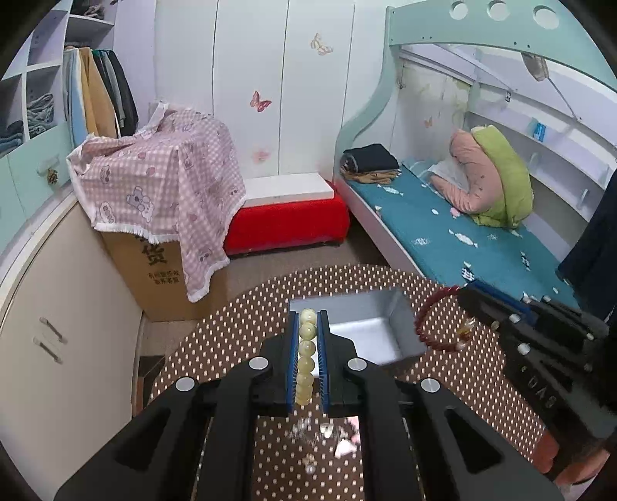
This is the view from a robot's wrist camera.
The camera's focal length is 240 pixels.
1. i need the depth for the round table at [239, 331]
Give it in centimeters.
Looks like 30.7 cm.
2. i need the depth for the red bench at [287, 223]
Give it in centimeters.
Looks like 133.6 cm.
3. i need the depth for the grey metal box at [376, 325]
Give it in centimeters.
Looks like 32.1 cm.
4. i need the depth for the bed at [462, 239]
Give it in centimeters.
Looks like 101.4 cm.
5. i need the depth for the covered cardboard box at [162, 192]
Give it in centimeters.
Looks like 62.0 cm.
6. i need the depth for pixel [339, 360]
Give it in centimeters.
Looks like 7.9 cm.
